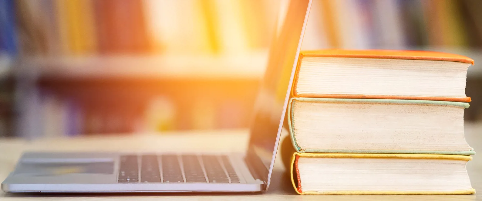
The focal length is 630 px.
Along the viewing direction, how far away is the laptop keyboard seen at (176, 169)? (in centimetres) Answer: 55.2
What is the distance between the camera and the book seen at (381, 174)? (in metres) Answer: 0.515
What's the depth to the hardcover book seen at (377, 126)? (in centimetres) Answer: 51.2
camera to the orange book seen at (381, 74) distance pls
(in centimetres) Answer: 51.0
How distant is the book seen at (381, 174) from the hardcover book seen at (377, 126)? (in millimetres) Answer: 40
